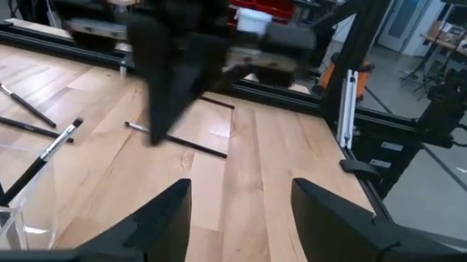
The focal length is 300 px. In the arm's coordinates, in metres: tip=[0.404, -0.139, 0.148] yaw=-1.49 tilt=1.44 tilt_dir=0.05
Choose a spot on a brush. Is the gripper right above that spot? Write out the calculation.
Brush: pixel (15, 97)
Where the gripper would land: below the image
Offset right in the image ~ -0.267 m
Offset up in the image ~ 0.300 m
Image right, in the arm's axes = (cos(yaw), sin(yaw)) = (cos(-1.49), sin(-1.49)) = (0.081, -0.997)
Image up, in the arm's axes = (-sin(yaw), cos(yaw)) = (0.997, 0.081)
Move = offset right * image right + offset up * image up = -0.267 * (0.081, -0.997) + 0.300 * (0.997, 0.081) = (0.277, 0.290) m
Goal = tip + move = (0.404, -0.139) + (0.277, 0.290) = (0.681, 0.151) m
Distance to move = sqrt(0.277**2 + 0.290**2) = 0.401 m
Lined up (within 0.02 m)? 0.401 >= 0.02, so no
